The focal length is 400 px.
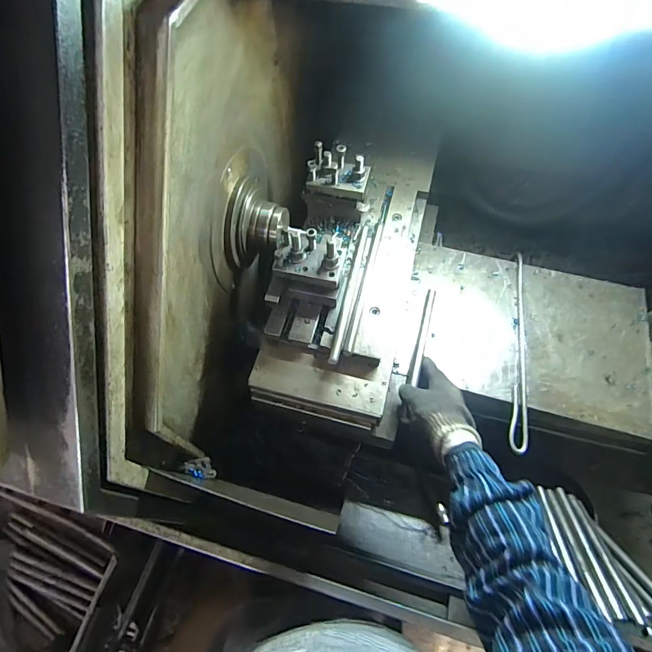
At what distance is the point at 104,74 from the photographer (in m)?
0.29

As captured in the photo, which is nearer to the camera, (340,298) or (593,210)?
(340,298)

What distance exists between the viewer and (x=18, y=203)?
0.29 metres

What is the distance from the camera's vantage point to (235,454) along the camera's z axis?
0.72 m

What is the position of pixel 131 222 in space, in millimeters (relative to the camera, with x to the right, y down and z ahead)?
(-187, -98, 376)

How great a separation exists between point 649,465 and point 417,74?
0.88m

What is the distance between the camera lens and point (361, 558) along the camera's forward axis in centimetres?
74.4

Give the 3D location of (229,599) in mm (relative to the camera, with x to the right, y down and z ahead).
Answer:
(-305, 867, 1235)

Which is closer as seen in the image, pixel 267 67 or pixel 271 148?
pixel 267 67

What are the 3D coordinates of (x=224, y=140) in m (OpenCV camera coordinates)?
(-0.134, -0.243, 0.522)

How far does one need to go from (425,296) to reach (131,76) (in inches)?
21.63

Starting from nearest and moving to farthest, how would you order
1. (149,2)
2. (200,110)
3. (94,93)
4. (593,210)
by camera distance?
(94,93) → (149,2) → (200,110) → (593,210)

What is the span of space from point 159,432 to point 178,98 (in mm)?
367

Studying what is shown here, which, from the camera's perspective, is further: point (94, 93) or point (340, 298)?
point (340, 298)

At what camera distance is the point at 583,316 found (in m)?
0.74

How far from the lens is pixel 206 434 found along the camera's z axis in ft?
2.28

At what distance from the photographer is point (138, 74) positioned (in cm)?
34.0

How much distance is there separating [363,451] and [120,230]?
684mm

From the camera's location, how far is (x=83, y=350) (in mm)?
329

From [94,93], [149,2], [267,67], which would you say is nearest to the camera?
[94,93]

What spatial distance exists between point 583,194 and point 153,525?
1.16 metres

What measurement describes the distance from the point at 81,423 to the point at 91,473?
6.4 cm

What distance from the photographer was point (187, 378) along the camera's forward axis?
1.884 ft
